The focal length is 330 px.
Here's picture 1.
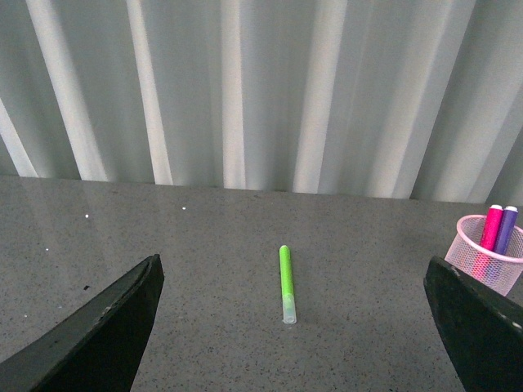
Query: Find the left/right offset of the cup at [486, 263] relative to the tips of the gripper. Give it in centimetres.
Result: 26.2cm right
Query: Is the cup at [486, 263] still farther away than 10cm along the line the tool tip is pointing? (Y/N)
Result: Y
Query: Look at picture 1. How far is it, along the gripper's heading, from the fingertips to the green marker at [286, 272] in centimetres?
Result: About 27.1cm
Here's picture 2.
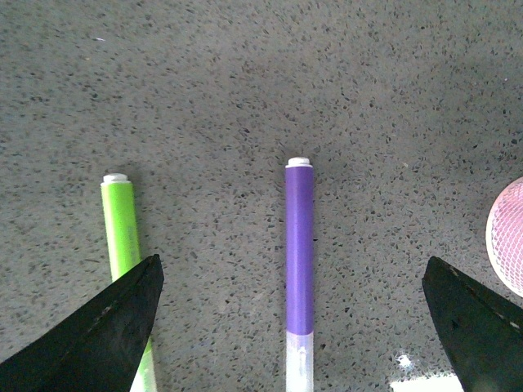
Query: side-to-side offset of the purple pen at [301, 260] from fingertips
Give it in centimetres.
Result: 1.3cm right
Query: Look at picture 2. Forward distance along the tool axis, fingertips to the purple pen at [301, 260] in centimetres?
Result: About 6.2cm
